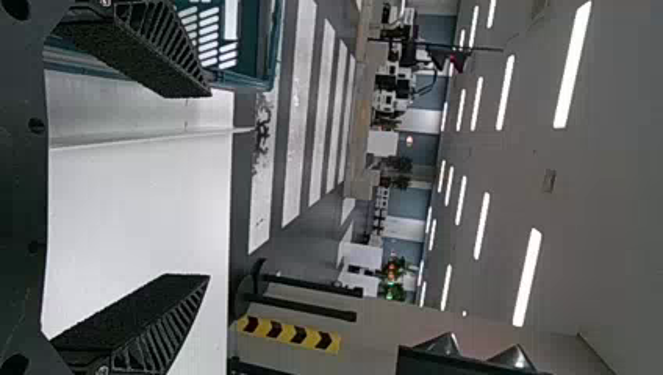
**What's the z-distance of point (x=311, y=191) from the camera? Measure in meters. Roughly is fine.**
about 4.30 m

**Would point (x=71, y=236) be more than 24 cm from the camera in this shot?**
yes

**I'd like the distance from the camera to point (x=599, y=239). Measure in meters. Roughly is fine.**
about 2.69 m

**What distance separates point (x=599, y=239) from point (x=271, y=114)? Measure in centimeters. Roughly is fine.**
about 282 cm

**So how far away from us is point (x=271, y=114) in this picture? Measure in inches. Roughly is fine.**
about 107 in

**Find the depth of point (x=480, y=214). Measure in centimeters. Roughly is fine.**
about 644 cm

